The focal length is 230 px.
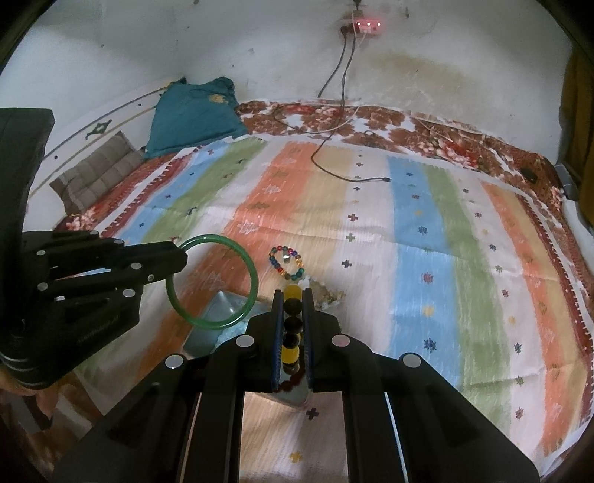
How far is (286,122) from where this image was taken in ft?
2.64

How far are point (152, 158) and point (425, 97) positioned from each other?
1127 mm

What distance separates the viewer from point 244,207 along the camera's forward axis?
0.46 m

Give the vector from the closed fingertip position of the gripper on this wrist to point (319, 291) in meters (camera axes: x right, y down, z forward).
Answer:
(0.033, 0.032, 0.195)

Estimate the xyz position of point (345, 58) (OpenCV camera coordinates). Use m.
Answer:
(0.205, -0.776, 0.713)

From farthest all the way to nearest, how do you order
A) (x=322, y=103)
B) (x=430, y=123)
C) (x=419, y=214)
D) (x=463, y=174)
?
(x=322, y=103) → (x=430, y=123) → (x=463, y=174) → (x=419, y=214)

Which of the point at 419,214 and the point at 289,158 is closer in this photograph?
the point at 419,214

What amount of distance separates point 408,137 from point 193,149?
771mm

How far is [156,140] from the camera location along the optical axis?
0.71m

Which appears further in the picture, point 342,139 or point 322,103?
point 322,103

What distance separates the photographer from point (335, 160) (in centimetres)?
59.3

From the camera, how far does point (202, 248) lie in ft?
1.25

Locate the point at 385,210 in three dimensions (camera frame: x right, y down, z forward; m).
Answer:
(0.182, -0.067, 0.440)

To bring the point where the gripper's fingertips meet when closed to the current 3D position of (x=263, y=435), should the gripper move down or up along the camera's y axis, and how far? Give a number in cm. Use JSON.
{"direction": "down", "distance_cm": 17.1}

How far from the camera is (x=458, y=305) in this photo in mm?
282

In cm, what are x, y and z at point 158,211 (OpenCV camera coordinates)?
(-32.8, -7.4, 47.0)

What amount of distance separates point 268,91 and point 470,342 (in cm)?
118.1

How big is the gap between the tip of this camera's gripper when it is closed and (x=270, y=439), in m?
0.18

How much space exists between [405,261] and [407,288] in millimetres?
51

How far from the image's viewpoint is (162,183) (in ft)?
1.85

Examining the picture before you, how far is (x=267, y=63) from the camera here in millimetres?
817

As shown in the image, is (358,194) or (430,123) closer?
(358,194)

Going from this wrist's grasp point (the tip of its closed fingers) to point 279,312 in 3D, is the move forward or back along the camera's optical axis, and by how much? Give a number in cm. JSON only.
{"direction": "back", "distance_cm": 2.9}

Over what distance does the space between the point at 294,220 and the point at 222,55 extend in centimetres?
104.6

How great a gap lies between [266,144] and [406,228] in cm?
49.9

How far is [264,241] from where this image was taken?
1.292 ft

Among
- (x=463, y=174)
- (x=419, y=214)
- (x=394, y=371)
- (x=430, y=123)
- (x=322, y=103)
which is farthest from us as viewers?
(x=322, y=103)
